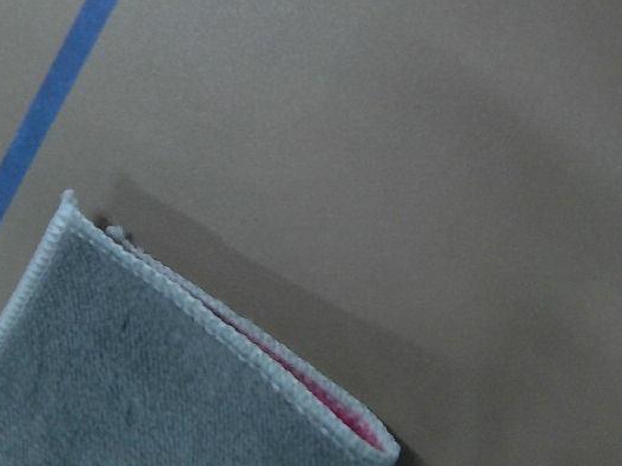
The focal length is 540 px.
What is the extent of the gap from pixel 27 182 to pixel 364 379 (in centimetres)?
13.0

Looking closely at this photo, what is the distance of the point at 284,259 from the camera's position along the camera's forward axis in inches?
6.60

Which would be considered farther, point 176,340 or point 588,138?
point 176,340

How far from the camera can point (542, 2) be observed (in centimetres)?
15.0

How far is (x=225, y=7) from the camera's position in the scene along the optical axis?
0.167m

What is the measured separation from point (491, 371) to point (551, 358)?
17mm

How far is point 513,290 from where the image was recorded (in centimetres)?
15.6

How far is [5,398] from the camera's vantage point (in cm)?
18.3

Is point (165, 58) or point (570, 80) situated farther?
point (165, 58)

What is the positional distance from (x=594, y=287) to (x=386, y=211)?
0.060 metres

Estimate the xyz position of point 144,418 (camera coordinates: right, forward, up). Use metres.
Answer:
(-0.054, 0.174, -0.060)

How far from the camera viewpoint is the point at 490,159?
0.155 metres

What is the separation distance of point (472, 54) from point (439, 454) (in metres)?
0.116

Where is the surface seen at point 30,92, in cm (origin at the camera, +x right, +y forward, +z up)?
(-9.6, 18.1, 4.8)

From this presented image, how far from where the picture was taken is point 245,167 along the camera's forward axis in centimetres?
16.9

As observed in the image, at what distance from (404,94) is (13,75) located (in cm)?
13.2

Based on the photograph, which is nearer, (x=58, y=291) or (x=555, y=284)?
(x=555, y=284)

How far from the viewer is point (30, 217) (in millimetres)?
184

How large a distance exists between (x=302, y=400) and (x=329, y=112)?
0.087m

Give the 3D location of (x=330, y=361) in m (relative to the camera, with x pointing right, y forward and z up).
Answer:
(0.006, 0.167, -0.039)

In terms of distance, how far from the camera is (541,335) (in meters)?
0.155
